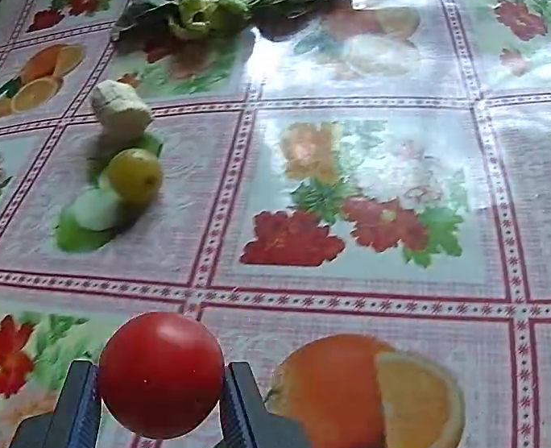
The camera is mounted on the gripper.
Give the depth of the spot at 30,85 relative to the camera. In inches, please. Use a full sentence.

The camera sees the spot at 30,85 at a depth of 13.7 in.

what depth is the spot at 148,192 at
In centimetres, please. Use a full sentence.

From where the picture was taken, the spot at 148,192 is about 22.4 cm away.

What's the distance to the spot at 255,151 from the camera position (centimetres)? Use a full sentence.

Seen from the camera, the spot at 255,151 lies at a depth of 24.5 cm.

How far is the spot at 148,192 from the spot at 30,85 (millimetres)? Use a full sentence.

A string stretched from the spot at 148,192 to the spot at 30,85 would measure 205 mm.

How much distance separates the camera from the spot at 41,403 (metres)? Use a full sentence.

Seen from the camera, the spot at 41,403 lies at a depth of 0.164 m.

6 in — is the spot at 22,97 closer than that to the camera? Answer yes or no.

no

